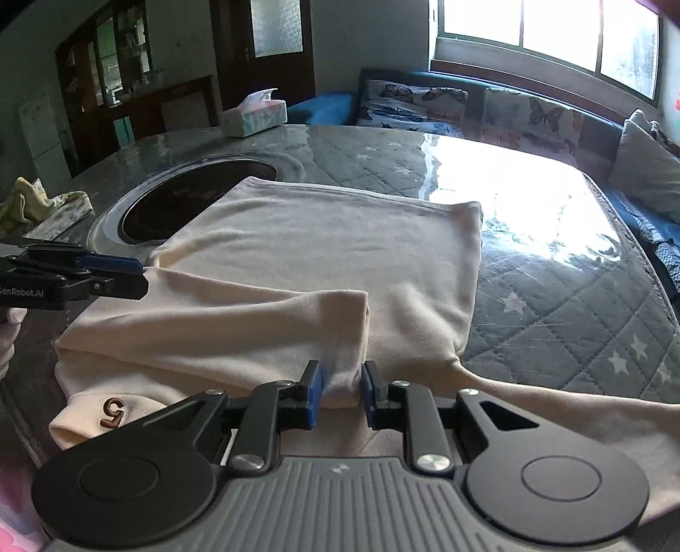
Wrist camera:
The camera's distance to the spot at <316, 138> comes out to 51 centimeters.
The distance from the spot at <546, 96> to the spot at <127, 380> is 249 centimeters.
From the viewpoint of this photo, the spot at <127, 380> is 15 centimeters away.
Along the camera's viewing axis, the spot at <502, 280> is 23 centimeters out.
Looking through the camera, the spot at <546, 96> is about 149 centimeters away.
